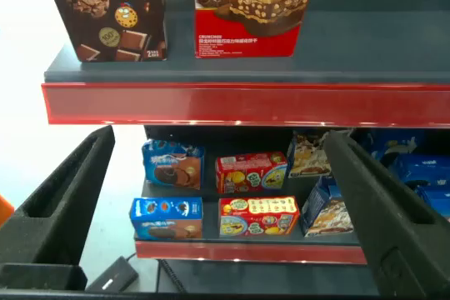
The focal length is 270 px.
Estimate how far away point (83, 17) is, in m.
0.232
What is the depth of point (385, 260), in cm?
8.6
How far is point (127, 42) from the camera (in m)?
0.248
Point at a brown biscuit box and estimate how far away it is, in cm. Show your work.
Location: (115, 28)
Endpoints: (67, 30), (163, 30)
Size in the image = 163 - 67 = 96 px
Actual size ≈ 8.6 cm
Depth = focal length * actual size / size in the image = 270 * 8.6 / 96 = 24.2 cm
